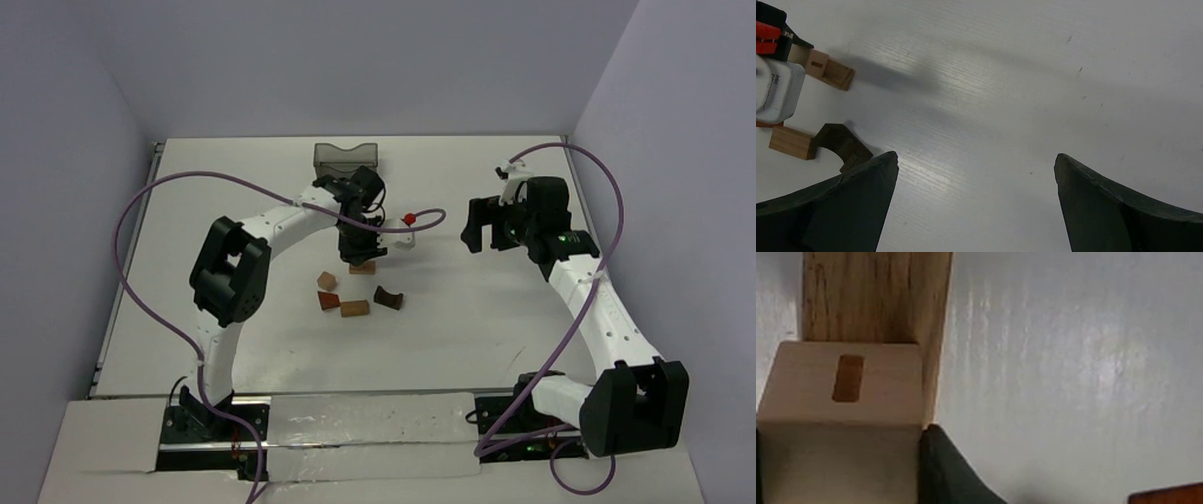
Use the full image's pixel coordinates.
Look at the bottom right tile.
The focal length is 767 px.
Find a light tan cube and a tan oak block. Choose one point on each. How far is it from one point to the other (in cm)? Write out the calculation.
Light tan cube: at (843, 440), depth: about 13.5 cm
Tan oak block: at (876, 255), depth: about 15.0 cm
Offset in the image plane: about 3.5 cm
Depth offset = 15.0 - 13.5 = 1.5 cm
Straight-line distance = sqrt(offset in the image plane^2 + depth offset^2) = sqrt(3.5^2 + 1.5^2) = 3.8 cm
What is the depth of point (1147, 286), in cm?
16.7
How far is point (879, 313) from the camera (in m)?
0.16
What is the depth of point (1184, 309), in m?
0.17
